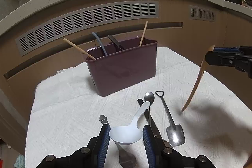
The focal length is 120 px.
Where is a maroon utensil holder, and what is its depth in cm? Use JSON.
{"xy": [123, 73], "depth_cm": 28.9}
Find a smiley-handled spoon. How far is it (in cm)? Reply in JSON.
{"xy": [127, 161], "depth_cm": 18.3}
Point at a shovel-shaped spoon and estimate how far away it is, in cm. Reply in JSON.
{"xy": [174, 135], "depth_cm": 20.4}
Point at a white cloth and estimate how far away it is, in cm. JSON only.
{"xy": [66, 120], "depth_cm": 26.2}
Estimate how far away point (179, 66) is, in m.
0.38
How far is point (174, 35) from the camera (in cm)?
50.6
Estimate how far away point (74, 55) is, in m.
0.41
